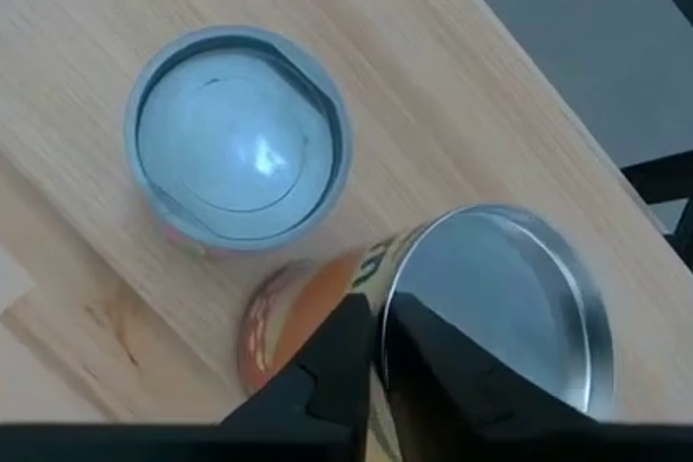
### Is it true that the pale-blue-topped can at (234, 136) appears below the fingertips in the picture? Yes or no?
No

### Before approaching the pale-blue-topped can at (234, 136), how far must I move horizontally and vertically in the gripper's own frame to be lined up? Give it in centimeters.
Left 3.5 centimeters, then up 2.6 centimeters

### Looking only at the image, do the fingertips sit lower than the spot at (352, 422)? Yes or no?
No

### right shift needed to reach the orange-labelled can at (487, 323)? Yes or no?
Yes

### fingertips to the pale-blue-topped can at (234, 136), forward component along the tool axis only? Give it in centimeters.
5.5 centimeters

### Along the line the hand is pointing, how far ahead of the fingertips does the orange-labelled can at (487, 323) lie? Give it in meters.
0.018 meters

